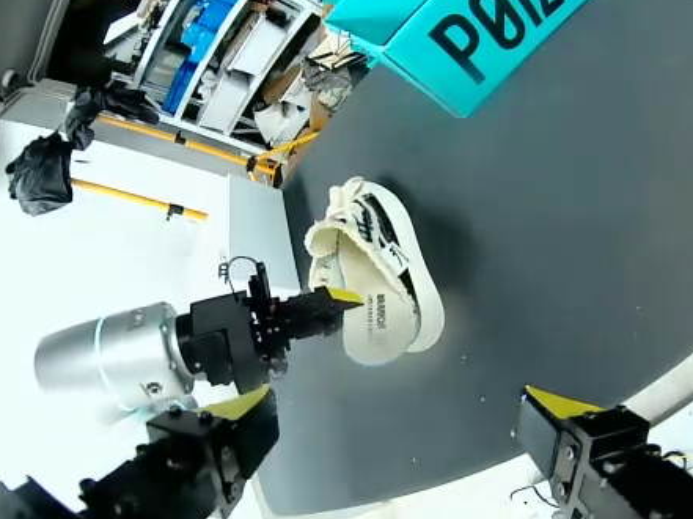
Input: Seen from the camera, which is farther off, the spot at (396, 213) or the shoe @ (387, 282)?
Output: The spot at (396, 213)
Input: Which lies at a shorter distance from the camera: the spot at (665, 430) or the spot at (346, 260)?
Output: The spot at (346, 260)
Input: What's the distance between the spot at (209, 324) and the spot at (665, 430)?
Output: Approx. 101.7 cm
Input: nearer the camera? the spot at (467, 131) or the spot at (209, 324)
Output: The spot at (209, 324)
Input: Compute the depth of the spot at (379, 337) in camera coordinates.
Output: Approx. 32.0 cm
Input: Distance of the shoe @ (387, 282) relative to the spot at (346, 260)?
Output: Approx. 5.6 cm
